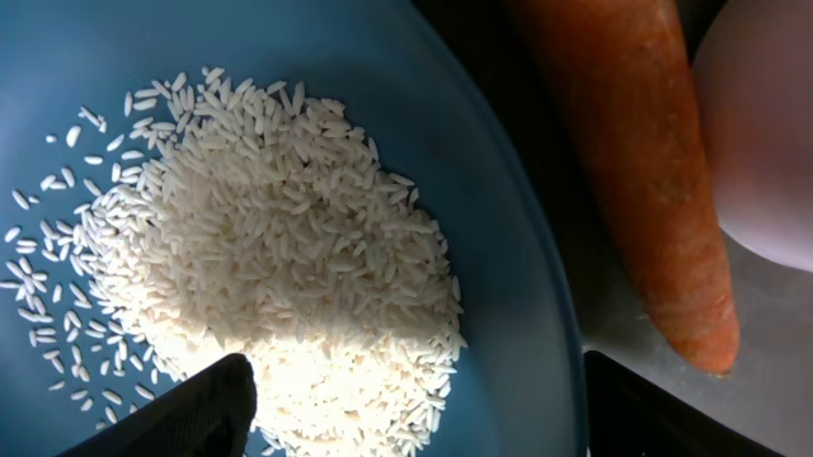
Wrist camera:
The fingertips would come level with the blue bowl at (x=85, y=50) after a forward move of 0.049 meters.
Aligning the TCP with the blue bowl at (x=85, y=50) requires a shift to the left.
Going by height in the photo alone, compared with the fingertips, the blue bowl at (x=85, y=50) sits higher.
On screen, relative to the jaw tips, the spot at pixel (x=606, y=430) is lower.
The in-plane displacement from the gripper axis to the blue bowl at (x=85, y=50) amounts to 0.087 meters to the left and 0.067 meters up.
